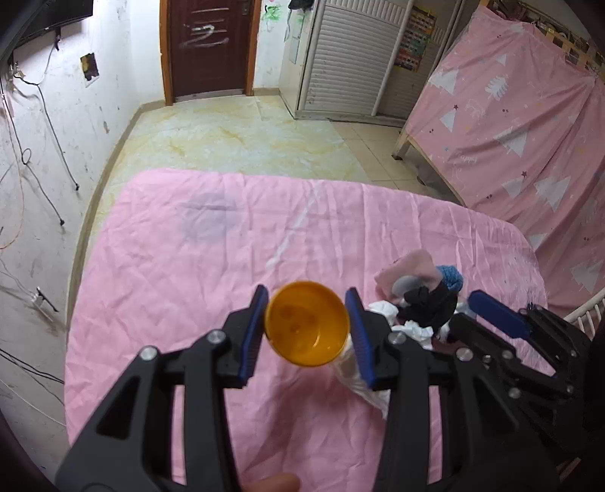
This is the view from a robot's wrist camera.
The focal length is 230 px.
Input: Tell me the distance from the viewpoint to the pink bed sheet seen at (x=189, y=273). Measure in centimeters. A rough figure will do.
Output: around 16 cm
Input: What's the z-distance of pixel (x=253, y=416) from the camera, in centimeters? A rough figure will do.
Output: around 11 cm
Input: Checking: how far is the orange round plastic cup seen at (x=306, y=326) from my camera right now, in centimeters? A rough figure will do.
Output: around 12 cm
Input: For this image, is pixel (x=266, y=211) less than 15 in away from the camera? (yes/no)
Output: yes
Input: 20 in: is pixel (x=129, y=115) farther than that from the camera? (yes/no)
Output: yes
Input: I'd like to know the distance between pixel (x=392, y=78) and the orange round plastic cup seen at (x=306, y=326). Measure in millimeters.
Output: around 2285 mm
